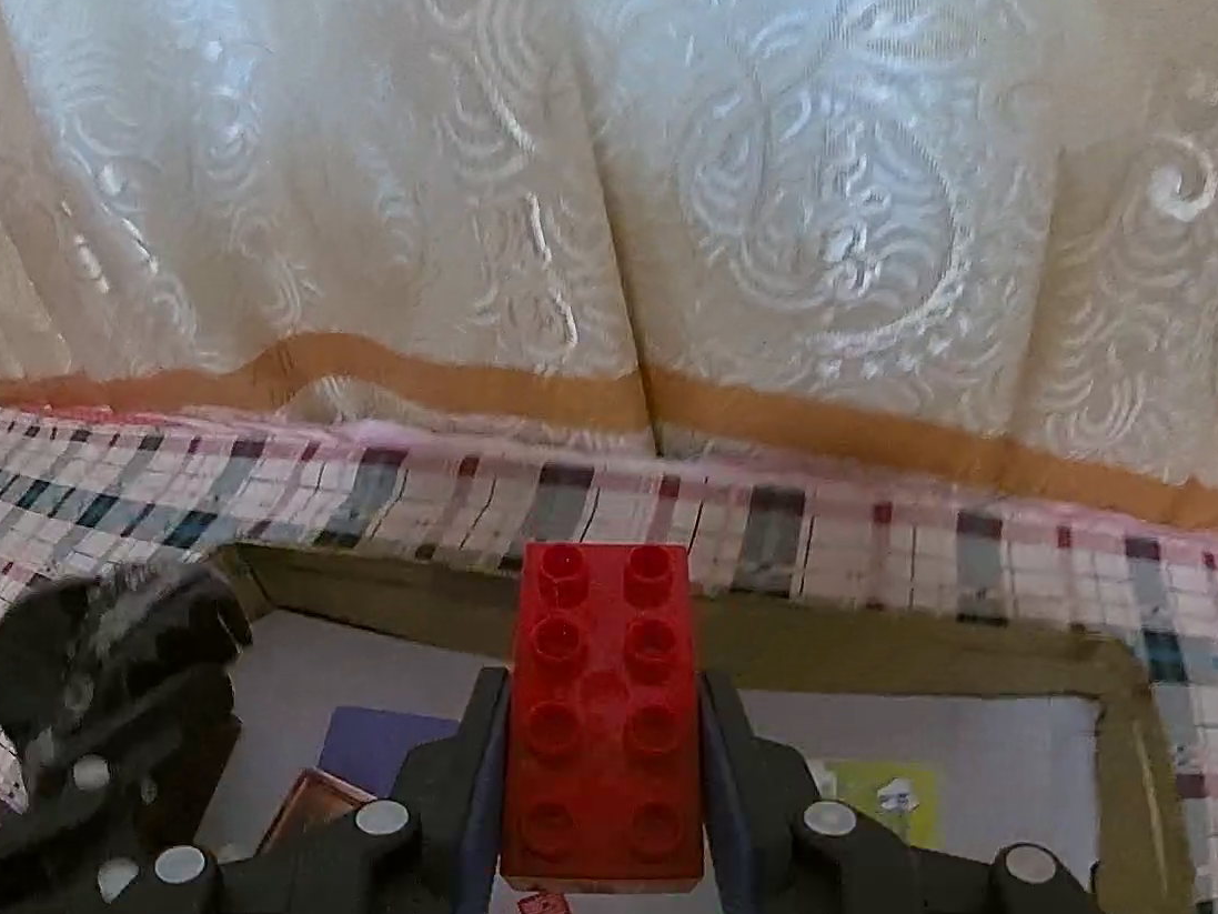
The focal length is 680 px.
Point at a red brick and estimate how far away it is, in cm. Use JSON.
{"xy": [603, 714], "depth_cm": 10.4}
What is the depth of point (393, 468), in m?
0.292
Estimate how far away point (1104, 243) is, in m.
0.170
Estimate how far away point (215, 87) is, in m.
0.230
